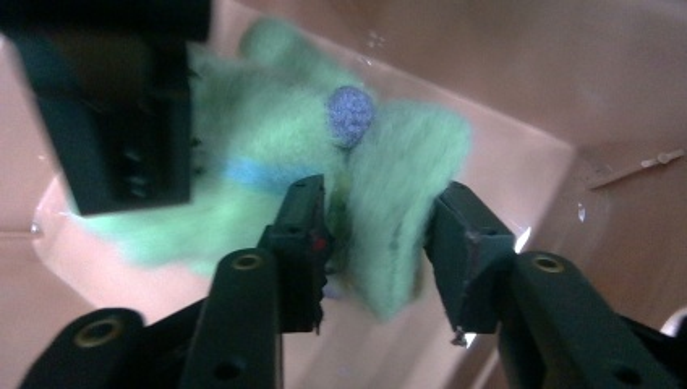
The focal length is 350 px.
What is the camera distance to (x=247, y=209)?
11.9 centimetres

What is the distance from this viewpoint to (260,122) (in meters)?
0.12

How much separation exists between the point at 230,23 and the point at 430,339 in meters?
0.18

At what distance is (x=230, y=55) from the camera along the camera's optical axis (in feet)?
0.60

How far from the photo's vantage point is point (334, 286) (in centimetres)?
13.4

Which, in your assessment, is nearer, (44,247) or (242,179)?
(242,179)

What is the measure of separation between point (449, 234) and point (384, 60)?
106mm

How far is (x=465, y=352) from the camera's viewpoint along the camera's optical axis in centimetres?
13.7

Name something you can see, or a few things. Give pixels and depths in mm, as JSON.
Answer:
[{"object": "fuzzy green glove", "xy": [268, 138], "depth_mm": 122}]

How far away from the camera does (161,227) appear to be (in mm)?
133

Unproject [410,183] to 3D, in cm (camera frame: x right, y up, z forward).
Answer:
(1.8, 0.3, 9.7)

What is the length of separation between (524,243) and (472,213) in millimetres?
72

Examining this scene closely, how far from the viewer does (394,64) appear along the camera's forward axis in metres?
0.16

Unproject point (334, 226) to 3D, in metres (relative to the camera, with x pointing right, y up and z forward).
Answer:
(-0.003, -0.010, 0.110)

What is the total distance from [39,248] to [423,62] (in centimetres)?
21.8

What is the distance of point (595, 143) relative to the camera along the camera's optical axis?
0.430 feet

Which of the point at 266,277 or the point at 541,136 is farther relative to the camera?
the point at 541,136

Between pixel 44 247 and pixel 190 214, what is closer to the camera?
pixel 190 214
